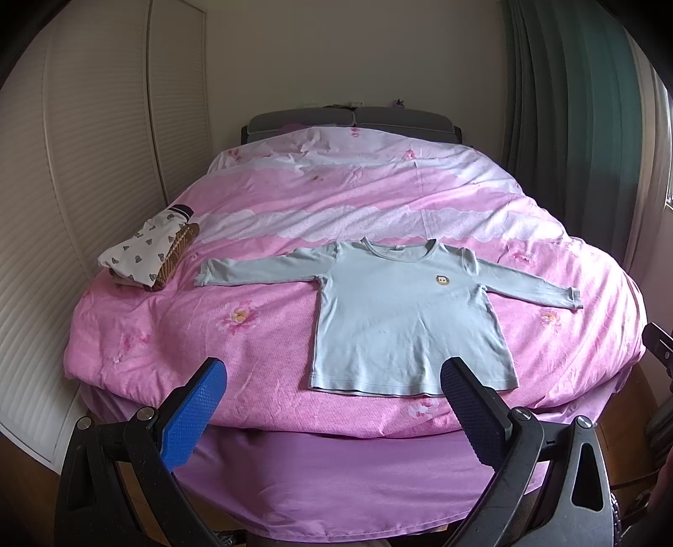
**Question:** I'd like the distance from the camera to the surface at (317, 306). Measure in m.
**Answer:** 0.448 m or so.

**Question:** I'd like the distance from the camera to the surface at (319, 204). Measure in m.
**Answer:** 0.720 m or so.

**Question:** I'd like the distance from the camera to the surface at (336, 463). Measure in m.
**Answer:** 0.270 m or so.

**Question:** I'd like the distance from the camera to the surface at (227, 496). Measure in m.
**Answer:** 0.247 m or so.

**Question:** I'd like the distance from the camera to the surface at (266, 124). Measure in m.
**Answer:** 1.840 m or so.

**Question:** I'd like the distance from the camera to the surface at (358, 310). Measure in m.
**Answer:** 0.437 m or so.

